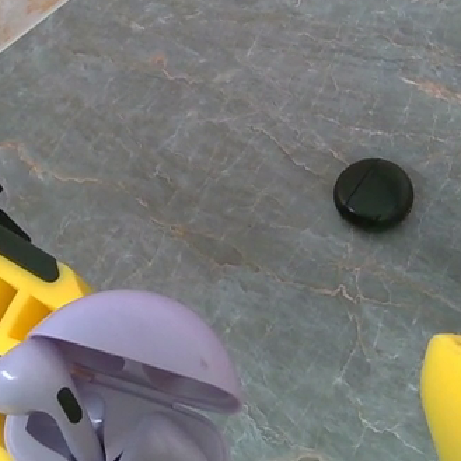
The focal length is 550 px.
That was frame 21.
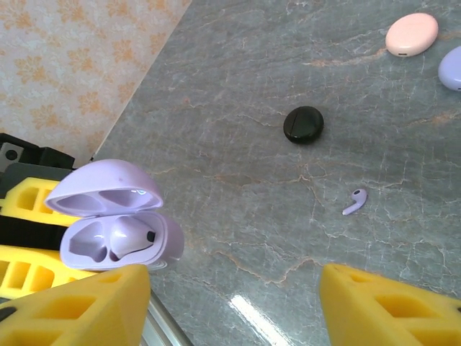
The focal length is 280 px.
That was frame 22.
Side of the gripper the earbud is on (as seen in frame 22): right
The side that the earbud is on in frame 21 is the left.
